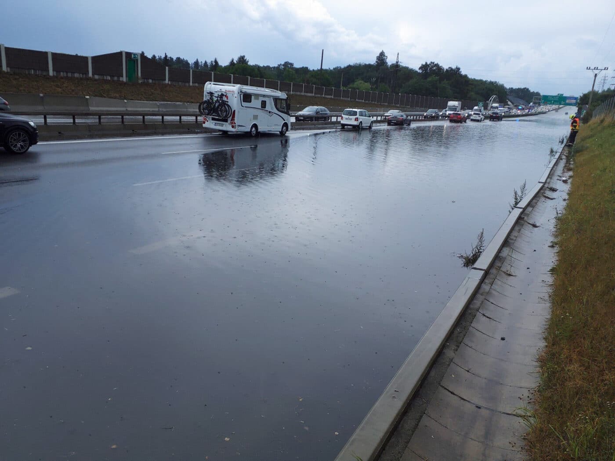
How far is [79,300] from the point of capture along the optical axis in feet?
17.8

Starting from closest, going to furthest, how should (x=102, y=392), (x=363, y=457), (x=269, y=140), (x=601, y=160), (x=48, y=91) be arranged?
1. (x=363, y=457)
2. (x=102, y=392)
3. (x=601, y=160)
4. (x=269, y=140)
5. (x=48, y=91)

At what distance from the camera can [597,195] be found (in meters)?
11.6

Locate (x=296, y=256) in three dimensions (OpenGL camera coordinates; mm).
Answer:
(-173, -414, -7453)

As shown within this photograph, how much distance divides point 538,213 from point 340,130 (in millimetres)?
27165

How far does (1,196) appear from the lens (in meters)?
9.35

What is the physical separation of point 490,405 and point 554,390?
57 cm

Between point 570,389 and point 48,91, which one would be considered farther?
point 48,91

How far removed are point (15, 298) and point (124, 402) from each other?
8.23ft

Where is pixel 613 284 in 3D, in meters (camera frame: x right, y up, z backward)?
(4.06, -0.71, -6.15)

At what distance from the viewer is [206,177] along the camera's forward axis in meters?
13.1

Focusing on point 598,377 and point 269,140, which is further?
point 269,140

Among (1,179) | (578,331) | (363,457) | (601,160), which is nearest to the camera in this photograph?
(363,457)

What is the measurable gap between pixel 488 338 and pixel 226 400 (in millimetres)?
3238

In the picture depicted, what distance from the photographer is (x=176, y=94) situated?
4866 centimetres

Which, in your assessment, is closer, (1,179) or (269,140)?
(1,179)

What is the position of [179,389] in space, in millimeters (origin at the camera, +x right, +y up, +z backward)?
(-1118, -1390, -4043)

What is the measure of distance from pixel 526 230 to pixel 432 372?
271 inches

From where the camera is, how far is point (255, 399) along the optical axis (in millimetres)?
4008

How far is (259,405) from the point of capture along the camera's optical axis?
3945 mm

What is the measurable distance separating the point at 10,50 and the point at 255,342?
41.6m

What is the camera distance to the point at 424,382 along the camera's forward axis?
4.40m

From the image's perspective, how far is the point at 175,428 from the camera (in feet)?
11.8
